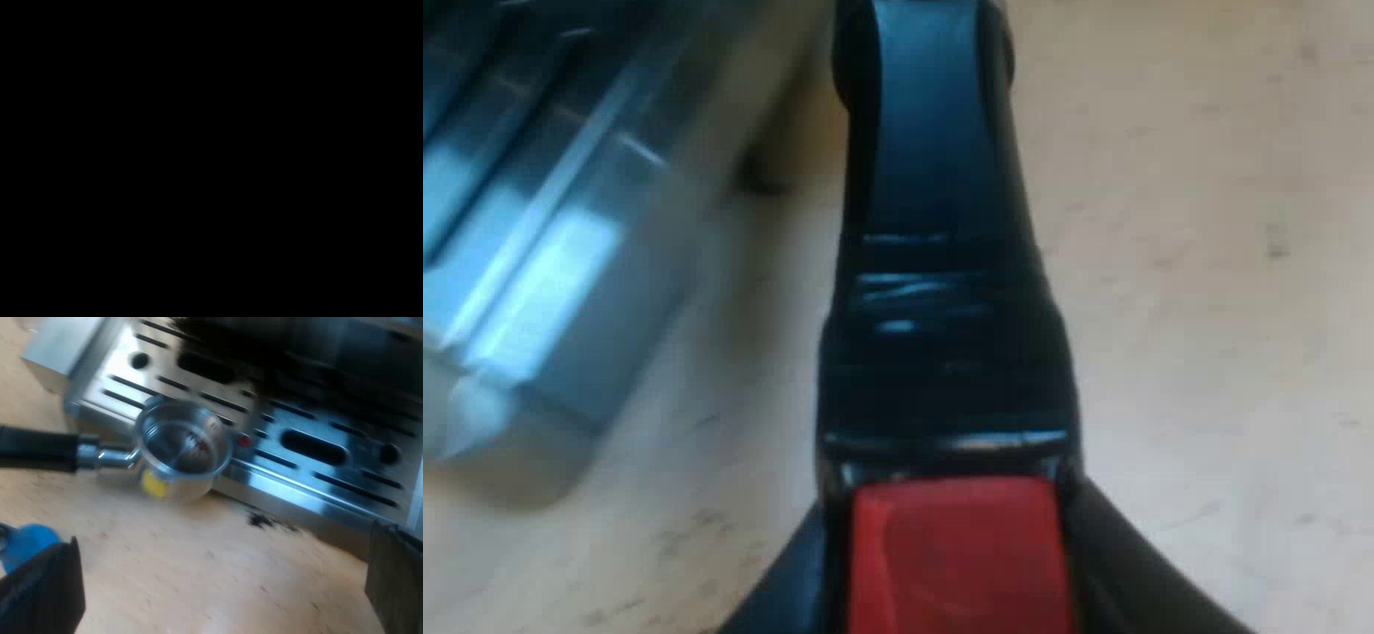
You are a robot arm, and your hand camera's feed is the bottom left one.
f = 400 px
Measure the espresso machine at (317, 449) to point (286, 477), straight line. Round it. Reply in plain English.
Roughly 4cm in a straight line.
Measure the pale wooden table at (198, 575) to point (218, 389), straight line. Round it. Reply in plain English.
Roughly 16cm in a straight line.
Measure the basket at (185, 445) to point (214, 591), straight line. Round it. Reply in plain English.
Roughly 13cm in a straight line.
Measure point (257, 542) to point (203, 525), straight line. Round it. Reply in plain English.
Roughly 5cm in a straight line.
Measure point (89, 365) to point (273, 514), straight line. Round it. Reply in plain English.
Roughly 21cm in a straight line.
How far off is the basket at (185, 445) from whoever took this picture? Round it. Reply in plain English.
About 31cm.
